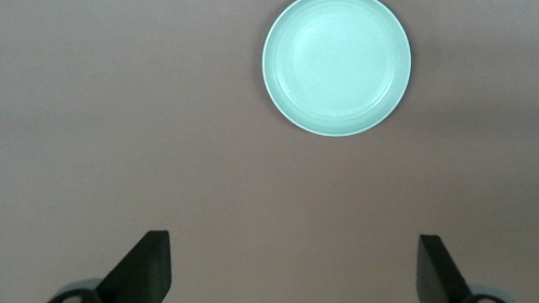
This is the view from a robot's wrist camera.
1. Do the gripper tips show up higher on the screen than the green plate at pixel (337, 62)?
no
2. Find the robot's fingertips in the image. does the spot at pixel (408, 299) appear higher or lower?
lower
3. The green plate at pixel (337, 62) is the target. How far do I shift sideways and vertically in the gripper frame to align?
right 3.3cm / up 7.3cm
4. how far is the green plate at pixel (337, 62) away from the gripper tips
roughly 43.7cm
